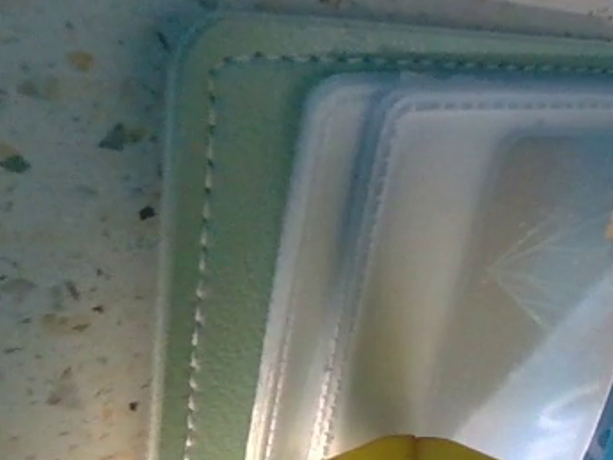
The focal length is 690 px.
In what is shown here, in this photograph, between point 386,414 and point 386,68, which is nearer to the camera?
point 386,68

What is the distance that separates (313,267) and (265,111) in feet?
0.065

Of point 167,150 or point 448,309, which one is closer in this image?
point 167,150

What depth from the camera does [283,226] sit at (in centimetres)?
7.7

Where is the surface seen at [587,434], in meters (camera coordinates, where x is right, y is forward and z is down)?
(0.053, 0.124, 0.039)

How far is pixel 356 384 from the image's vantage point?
0.293ft

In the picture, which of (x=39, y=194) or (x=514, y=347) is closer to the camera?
(x=39, y=194)

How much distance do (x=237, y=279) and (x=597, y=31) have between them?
0.183ft

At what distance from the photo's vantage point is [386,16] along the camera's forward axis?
0.073 metres

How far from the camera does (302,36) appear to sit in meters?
0.068

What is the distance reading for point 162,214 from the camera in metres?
0.073

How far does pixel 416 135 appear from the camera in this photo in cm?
7.6

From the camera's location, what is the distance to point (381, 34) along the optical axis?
71 millimetres

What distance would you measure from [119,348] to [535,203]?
5.4 cm

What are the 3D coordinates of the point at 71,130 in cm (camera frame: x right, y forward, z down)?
(-2.1, 6.5, -0.9)

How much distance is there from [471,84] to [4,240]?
0.051 meters

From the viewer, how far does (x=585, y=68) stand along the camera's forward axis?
8.7 centimetres

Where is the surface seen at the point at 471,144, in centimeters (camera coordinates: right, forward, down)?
(2.0, 8.0, -1.0)

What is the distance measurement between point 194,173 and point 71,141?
0.011 meters

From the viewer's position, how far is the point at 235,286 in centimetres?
7.8
